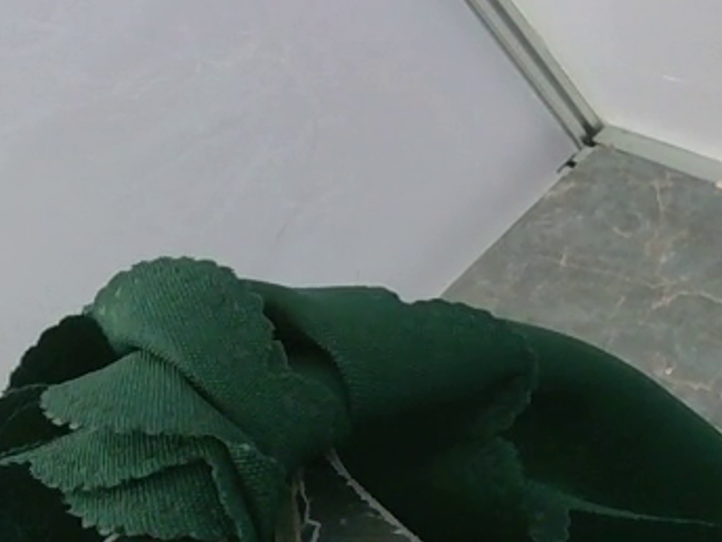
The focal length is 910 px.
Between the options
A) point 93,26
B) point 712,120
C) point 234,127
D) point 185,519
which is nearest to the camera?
point 185,519

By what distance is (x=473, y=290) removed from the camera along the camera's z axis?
36.64 inches

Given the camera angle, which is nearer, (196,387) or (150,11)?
(196,387)

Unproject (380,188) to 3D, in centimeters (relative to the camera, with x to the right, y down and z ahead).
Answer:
(1.9, -8.9, 99.4)

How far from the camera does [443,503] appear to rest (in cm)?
12.9

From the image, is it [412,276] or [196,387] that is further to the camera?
[412,276]

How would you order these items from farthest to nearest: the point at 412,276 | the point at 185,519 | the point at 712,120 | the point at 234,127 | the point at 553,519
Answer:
the point at 412,276 > the point at 234,127 > the point at 712,120 > the point at 553,519 > the point at 185,519

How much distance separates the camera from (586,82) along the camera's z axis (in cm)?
95.6

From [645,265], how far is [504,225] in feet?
0.704

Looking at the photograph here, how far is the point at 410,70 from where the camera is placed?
37.87 inches

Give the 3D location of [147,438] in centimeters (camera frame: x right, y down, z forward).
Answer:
(-2.5, 1.9, 10.2)

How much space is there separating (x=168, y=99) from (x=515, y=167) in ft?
1.283

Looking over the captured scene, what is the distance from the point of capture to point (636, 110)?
90.5 cm

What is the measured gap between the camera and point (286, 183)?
960mm

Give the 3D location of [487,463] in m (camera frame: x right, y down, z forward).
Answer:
(0.018, 0.028, 0.133)

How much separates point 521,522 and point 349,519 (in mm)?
53

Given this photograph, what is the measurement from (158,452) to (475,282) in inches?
33.43

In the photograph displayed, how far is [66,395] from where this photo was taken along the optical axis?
107 mm

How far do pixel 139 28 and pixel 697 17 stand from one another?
19.33 inches

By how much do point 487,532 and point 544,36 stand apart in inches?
34.53

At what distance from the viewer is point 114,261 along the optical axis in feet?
3.047

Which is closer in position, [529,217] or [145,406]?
[145,406]

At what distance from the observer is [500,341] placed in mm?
133
